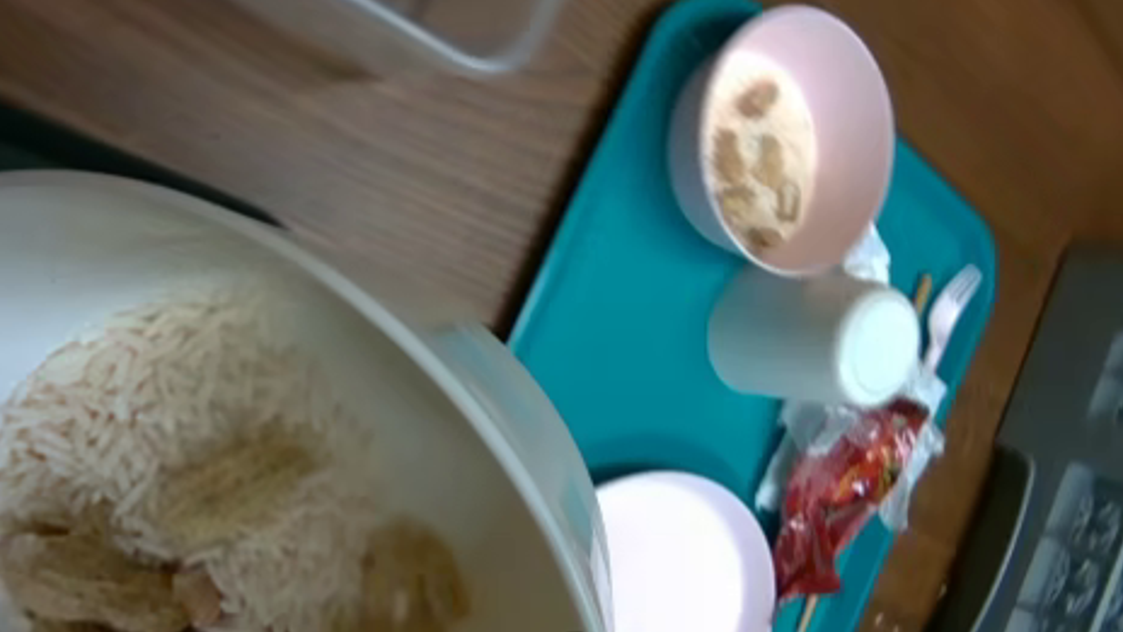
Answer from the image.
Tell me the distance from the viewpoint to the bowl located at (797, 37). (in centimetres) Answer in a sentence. Measured from the camera, the bowl located at (797, 37) is 36.7 centimetres away.
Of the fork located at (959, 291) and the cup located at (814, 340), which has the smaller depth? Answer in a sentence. Between the fork located at (959, 291) and the cup located at (814, 340), the lens is nearest to the cup.
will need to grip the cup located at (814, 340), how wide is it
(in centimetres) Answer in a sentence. The width across the cup located at (814, 340) works out to 5.8 centimetres.
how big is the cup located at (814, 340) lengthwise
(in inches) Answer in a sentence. The longest visible dimension of the cup located at (814, 340) is 4.0 inches.
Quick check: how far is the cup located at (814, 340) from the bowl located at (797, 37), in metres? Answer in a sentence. The distance of the cup located at (814, 340) from the bowl located at (797, 37) is about 0.143 metres.
